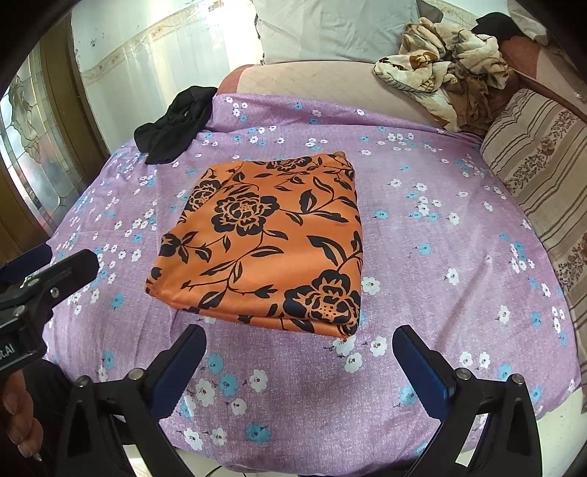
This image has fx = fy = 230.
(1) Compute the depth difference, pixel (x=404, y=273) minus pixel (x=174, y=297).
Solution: about 49mm
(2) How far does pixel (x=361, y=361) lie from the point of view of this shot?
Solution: about 197mm
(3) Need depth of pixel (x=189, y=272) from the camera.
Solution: about 231mm
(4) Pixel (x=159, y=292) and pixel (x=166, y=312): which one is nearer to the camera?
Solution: pixel (x=159, y=292)
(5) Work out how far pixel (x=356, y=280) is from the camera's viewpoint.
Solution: about 215mm
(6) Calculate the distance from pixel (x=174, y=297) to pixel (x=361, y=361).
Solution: about 202mm
